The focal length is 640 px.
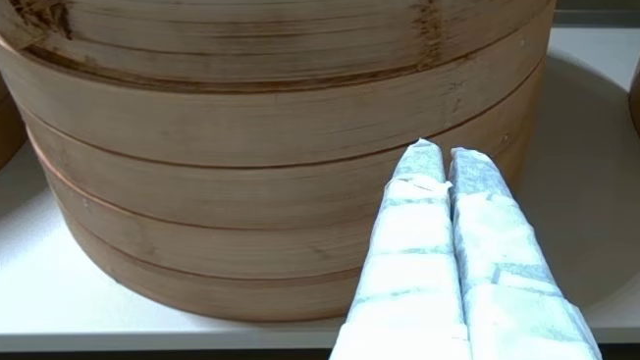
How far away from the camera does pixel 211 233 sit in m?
0.259

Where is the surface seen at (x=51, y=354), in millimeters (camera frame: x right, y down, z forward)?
(-128, 84, 321)

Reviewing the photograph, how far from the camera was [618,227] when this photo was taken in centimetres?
32.1

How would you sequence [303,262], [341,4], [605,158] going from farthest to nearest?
[605,158] > [303,262] > [341,4]

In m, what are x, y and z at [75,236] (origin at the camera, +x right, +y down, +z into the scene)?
(-0.117, 0.028, 0.322)

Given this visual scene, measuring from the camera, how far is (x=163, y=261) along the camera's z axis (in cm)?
28.2

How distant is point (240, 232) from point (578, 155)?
21.1cm

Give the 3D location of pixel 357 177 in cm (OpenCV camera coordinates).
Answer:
(1.5, -0.1, 23.9)

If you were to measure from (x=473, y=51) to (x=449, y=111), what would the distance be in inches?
0.95

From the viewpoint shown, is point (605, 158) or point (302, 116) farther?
point (605, 158)

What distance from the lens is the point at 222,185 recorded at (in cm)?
23.9

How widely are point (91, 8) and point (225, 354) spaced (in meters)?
0.177

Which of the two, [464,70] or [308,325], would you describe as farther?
[308,325]

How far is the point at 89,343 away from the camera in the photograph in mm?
302

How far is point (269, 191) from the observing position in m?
0.239

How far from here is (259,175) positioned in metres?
0.234

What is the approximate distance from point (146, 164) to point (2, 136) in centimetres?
18.4

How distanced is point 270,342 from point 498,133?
0.140 metres

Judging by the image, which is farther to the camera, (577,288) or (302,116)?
(577,288)

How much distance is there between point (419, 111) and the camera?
0.744 ft

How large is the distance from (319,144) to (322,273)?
0.072m

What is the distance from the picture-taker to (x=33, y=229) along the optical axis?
0.348 metres

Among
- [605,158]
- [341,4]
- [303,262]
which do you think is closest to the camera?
[341,4]
